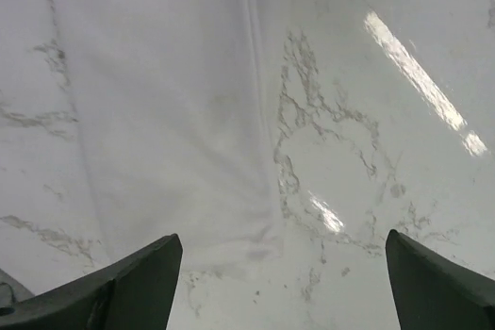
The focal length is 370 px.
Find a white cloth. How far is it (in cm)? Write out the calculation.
Position in the image: (173, 48)
Edge pixels: (78, 117), (274, 117)
Size in the image = 274 - 78 = 196 px
Actual size ~ 15.6 cm
Depth = focal length * actual size / size in the image = 370 * 15.6 / 196 = 29.4 cm
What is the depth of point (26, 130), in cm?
29.4
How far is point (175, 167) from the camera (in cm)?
31.0
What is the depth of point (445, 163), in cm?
31.6
